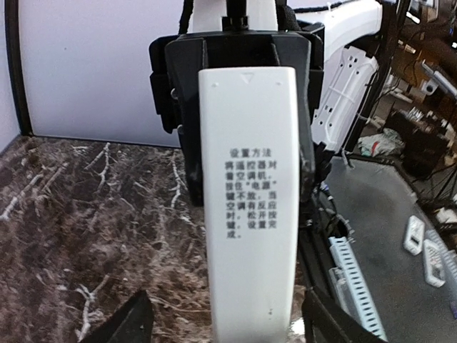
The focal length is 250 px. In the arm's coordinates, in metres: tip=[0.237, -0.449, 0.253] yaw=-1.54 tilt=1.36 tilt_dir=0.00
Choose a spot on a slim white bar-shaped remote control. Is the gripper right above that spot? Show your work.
Slim white bar-shaped remote control: pixel (248, 103)
Spot straight below the gripper: (228, 302)
Gap right in the picture ≈ -0.007 m (measured in the arm's xy plane; from this camera angle, the point appears right of the landing spot)
Gap up in the picture ≈ 0.022 m
Picture right, in the arm's axes = (cos(yaw), sin(yaw)) = (cos(-1.54), sin(-1.54)) = (0.031, -1.000)
Picture up, in the arm's axes = (-sin(yaw), cos(yaw)) = (1.000, 0.031)
Move = gap right × picture right + gap up × picture up = -0.007 × (0.031, -1.000) + 0.022 × (1.000, 0.031) = (0.022, 0.008) m
New position = tip + move = (0.237, -0.449) + (0.022, 0.008) = (0.259, -0.441) m
Distance to move = √(0.022² + 0.008²) = 0.023 m
Lined up (within 0.02 m)? 0.023 ≥ 0.02, so no
